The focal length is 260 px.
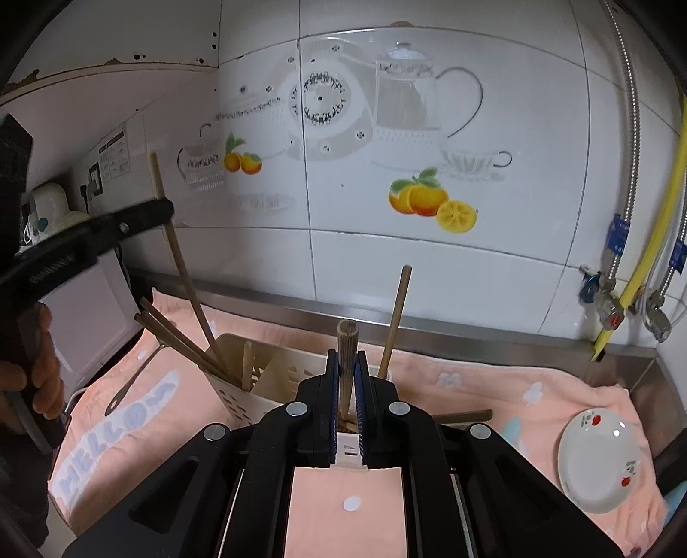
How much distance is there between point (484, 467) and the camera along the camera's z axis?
47 mm

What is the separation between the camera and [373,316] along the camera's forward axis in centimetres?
35.5

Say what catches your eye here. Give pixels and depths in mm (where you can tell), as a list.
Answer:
- white floral plate [600, 459]
- metal spoon [126, 386]: 355 mm
- holder [232, 399]: 250 mm
- peach towel [472, 386]: 333 mm
- yellow hose [652, 245]

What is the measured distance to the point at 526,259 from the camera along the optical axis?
256 mm

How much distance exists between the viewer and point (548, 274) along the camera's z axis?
0.253 meters

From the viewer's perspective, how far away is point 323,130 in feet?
0.833

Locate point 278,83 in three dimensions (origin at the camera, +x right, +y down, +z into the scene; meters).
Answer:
(-0.075, -0.244, 0.232)

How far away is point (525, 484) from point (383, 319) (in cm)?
30.8

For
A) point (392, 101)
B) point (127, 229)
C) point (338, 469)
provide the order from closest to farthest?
point (127, 229)
point (392, 101)
point (338, 469)

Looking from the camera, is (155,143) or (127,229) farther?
(155,143)

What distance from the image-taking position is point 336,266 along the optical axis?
0.346 metres

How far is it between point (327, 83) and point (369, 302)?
28.3 centimetres

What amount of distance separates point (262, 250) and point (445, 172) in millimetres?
266

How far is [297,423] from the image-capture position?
2.78 inches

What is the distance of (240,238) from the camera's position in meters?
0.371

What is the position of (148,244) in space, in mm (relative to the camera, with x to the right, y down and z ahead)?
(-427, -106, 460)

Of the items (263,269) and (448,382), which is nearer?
(448,382)

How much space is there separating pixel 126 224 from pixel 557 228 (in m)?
0.390
